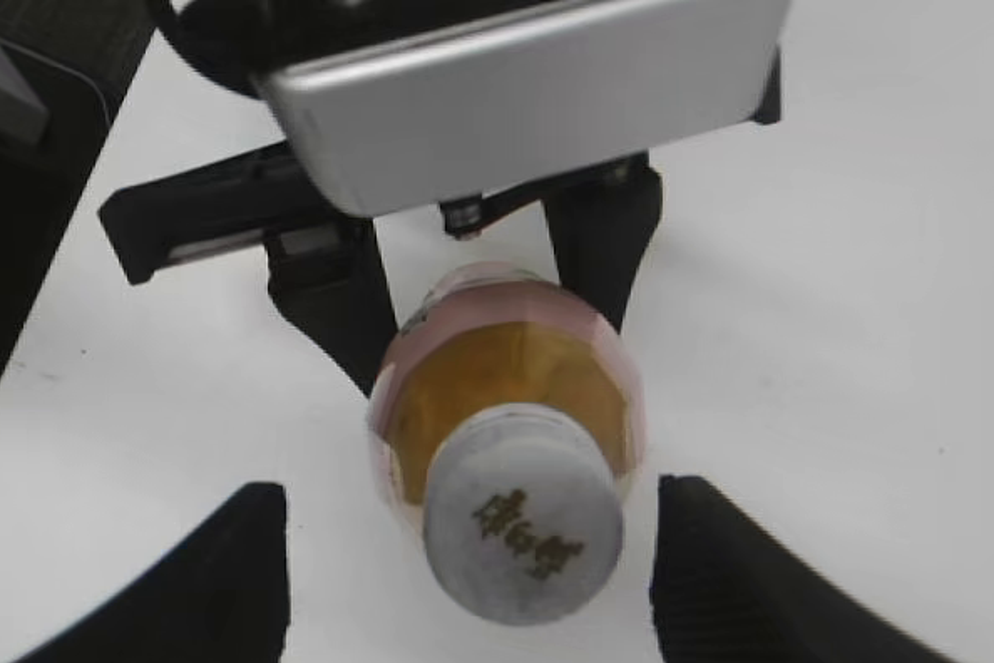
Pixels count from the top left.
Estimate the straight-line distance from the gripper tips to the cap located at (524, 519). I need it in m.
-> 0.008 m
